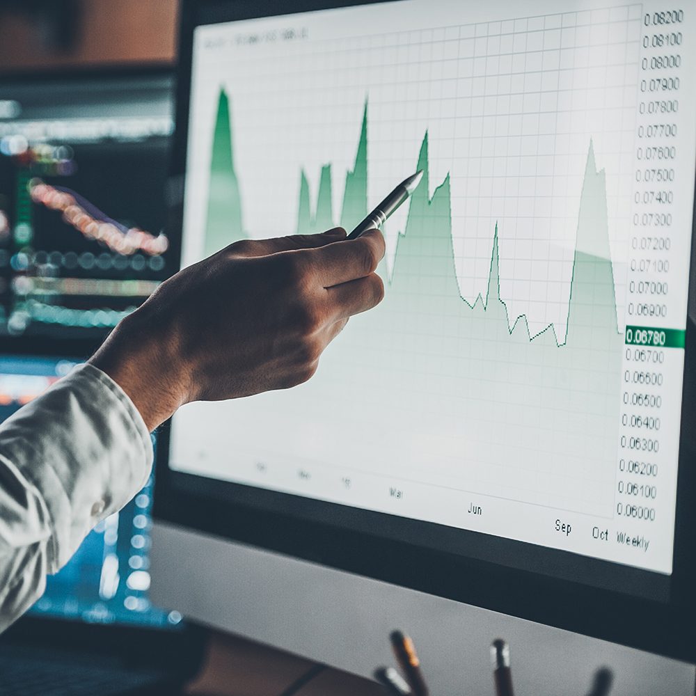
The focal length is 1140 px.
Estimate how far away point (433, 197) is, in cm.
67.5
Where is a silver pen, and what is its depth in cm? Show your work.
Position in the image: (388, 205)
Endpoints: (348, 239), (422, 172)
Apparent span = √((422 - 348)² + (239 - 172)²) = 100 px
Actual span ≈ 5.8 cm
Distance from the camera = focal length × actual span / apparent span = 1140 × 5.8 / 100 = 66.1 cm
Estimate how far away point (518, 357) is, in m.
0.636
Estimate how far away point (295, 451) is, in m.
0.729
